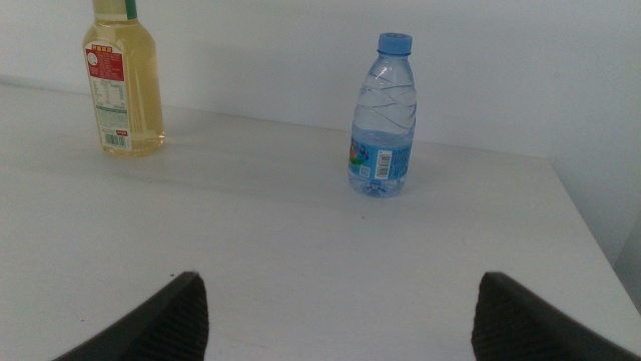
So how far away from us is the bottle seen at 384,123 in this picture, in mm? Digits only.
454
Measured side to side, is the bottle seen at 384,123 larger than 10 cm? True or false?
False
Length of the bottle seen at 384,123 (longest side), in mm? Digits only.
168
